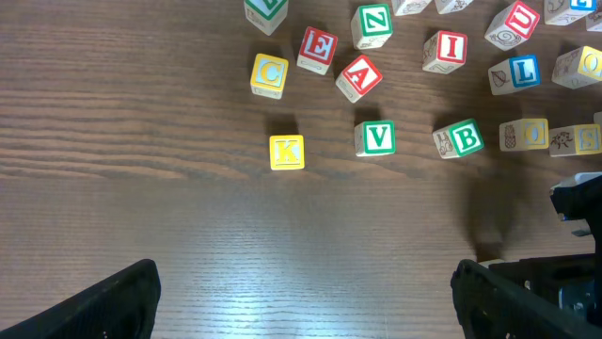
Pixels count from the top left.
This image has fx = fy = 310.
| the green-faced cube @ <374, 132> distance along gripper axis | 19.9 centimetres. |
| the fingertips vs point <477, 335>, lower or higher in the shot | Higher. |
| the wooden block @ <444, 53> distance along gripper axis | 24.2 centimetres. |
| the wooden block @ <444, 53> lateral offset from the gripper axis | Right 13.6 centimetres. |
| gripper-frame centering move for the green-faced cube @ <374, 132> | Right 6.6 centimetres and down 2.1 centimetres. |
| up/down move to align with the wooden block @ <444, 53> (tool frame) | Up 4.4 centimetres. |
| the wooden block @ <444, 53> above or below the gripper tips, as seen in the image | Above. |
